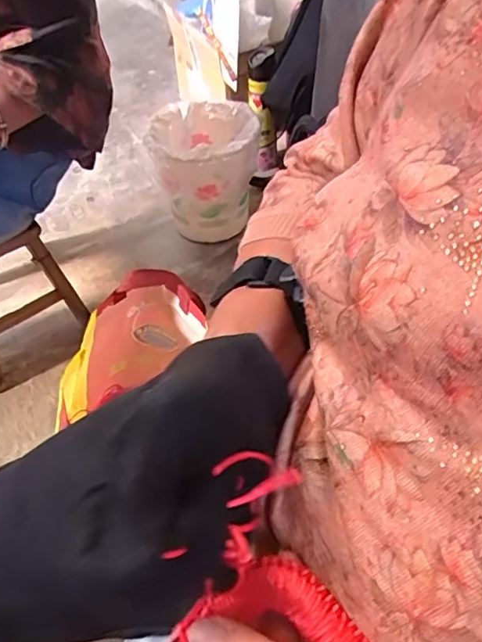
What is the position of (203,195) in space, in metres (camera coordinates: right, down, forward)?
(-0.073, -0.240, 1.016)

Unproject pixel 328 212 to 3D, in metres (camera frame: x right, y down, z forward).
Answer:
(0.043, -0.054, 0.267)

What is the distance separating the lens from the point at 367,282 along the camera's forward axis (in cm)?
21.5

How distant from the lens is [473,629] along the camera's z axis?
0.631 feet

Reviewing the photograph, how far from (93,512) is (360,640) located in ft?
0.443

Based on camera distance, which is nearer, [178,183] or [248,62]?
[178,183]

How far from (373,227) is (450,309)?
53 millimetres

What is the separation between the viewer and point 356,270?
0.221 m

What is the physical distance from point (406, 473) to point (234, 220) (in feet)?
3.110

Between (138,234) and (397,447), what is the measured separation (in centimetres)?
104.4

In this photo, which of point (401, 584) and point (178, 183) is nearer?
point (401, 584)

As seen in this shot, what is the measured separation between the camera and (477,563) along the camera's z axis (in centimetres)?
18.9

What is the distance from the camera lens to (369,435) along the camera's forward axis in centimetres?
22.6

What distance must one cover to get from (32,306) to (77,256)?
9.67 inches

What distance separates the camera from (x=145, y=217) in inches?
47.85

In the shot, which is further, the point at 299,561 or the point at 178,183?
the point at 178,183

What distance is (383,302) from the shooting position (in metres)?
0.206

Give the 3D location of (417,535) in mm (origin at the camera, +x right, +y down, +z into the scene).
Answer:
(67, 82, 207)

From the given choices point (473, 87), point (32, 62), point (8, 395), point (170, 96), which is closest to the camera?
point (473, 87)

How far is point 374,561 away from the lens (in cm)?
22.0

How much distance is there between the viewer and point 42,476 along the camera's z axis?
43.3 cm

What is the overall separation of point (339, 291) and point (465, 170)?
6.6 cm

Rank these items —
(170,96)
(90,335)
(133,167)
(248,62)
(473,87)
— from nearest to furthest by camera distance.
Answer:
1. (473,87)
2. (90,335)
3. (248,62)
4. (133,167)
5. (170,96)
